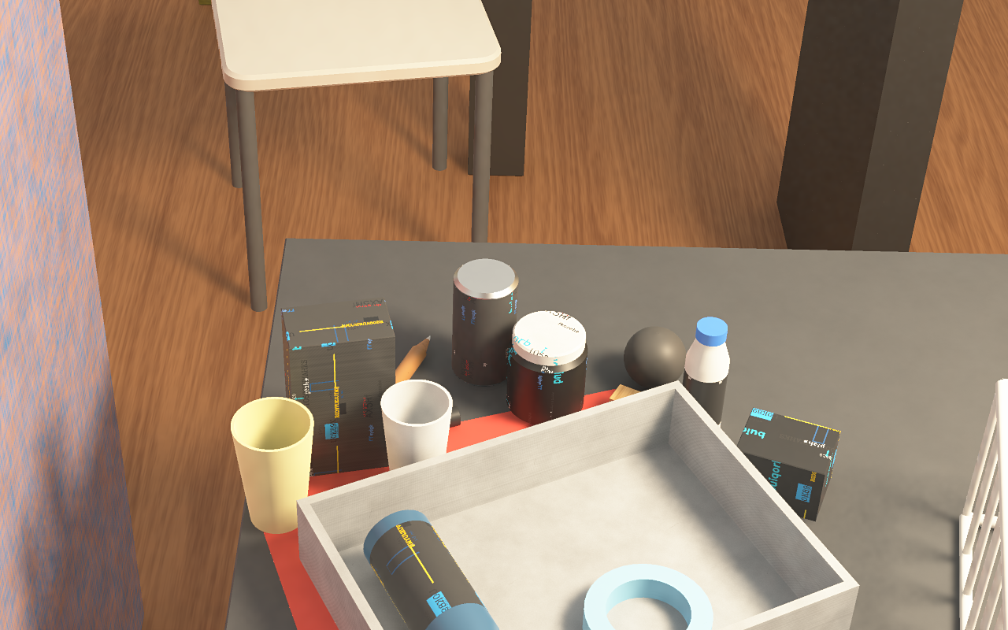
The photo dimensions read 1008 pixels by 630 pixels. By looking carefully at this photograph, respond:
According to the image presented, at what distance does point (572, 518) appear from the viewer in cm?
164.8

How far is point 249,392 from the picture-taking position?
9.122 feet

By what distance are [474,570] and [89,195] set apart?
1.828 metres

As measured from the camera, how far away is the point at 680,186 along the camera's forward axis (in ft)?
10.798

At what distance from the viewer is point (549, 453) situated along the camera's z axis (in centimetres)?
166.2

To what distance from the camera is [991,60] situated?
3.714 m

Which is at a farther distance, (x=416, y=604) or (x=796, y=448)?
(x=796, y=448)

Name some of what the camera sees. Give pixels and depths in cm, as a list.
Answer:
- cup [415,421]: 165.5 cm
- can [483,320]: 174.2 cm

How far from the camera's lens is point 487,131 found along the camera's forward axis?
281.8cm

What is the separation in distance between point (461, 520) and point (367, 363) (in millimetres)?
175

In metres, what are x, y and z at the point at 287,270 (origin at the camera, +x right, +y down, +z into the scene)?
(-0.243, -0.050, 1.948)

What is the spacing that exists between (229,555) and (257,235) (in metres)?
0.592

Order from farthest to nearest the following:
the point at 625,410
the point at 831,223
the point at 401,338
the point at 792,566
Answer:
the point at 831,223 > the point at 401,338 > the point at 625,410 > the point at 792,566

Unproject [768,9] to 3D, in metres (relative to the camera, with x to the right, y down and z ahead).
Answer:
(0.588, -0.681, 3.863)

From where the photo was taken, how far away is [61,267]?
1858mm

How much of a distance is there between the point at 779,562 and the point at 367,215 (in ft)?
5.627

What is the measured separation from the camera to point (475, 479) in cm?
163.4

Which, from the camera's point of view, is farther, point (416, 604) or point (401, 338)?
point (401, 338)
